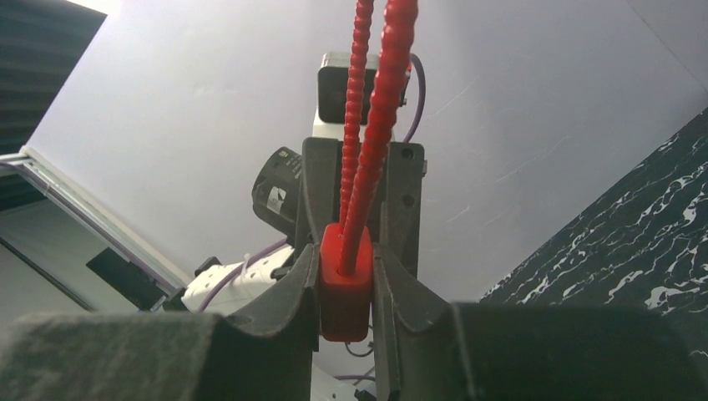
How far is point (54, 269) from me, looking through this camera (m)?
2.702 meters.
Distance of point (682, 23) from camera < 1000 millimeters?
Yes.
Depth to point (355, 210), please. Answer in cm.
9.7 centimeters.
